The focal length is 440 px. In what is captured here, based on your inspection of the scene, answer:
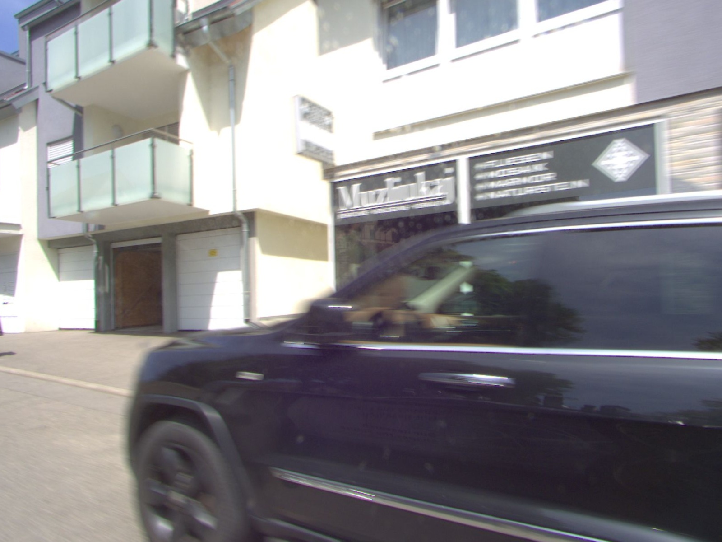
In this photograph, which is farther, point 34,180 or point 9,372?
point 34,180

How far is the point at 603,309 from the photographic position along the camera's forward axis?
1533mm

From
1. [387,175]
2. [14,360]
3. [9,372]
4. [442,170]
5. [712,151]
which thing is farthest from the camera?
[14,360]

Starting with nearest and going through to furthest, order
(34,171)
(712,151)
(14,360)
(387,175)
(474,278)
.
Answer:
(474,278) → (712,151) → (387,175) → (14,360) → (34,171)

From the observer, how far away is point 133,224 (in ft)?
35.5

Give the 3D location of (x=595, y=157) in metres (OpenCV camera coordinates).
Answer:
(2.79, -1.29, 5.26)

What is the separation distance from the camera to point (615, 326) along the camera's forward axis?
8.86ft

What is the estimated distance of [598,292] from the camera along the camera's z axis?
1.66 metres

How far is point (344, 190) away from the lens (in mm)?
7064

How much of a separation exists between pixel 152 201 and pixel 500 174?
253 inches

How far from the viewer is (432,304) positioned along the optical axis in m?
3.24

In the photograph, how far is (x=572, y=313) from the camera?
58.1 inches

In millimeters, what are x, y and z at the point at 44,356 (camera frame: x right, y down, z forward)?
(-5937, 1543, 8372)

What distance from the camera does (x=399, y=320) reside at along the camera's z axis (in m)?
2.52

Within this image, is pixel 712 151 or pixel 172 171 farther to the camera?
pixel 172 171

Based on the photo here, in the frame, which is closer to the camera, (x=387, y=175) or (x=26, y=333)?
(x=387, y=175)

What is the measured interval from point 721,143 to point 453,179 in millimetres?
2913

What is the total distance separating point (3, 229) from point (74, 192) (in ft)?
13.1

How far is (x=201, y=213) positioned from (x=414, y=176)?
544 cm

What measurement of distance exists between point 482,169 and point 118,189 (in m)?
7.05

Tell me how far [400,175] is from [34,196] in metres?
11.6

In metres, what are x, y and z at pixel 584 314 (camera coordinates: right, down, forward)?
(0.90, 0.17, 1.77)

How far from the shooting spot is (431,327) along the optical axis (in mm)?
2935
